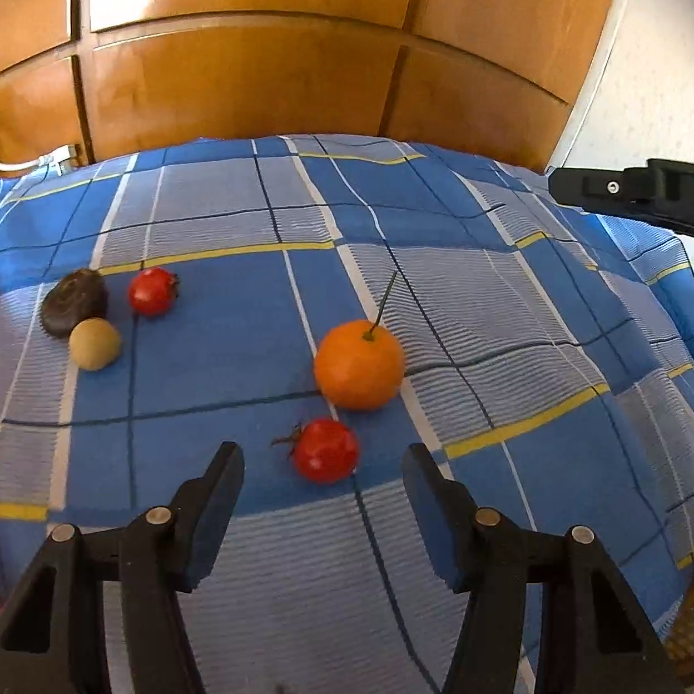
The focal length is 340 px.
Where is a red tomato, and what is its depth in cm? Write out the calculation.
Pixel: (327, 451)
Edge pixels: (302, 425), (347, 477)
Apparent span = √((347 - 302)² + (477 - 425)²) = 69 px
True span ≈ 2.8 cm
Distance from the camera = focal length × true span / apparent span = 340 × 2.8 / 69 = 13.8 cm
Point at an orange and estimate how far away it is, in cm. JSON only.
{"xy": [360, 365], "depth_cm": 14.0}
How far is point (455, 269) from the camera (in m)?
0.24
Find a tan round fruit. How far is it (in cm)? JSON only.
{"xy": [94, 344], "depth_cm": 13.7}
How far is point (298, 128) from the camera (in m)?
0.36
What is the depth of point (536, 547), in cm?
6.2
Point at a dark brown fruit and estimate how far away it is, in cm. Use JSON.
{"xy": [74, 302], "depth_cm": 14.6}
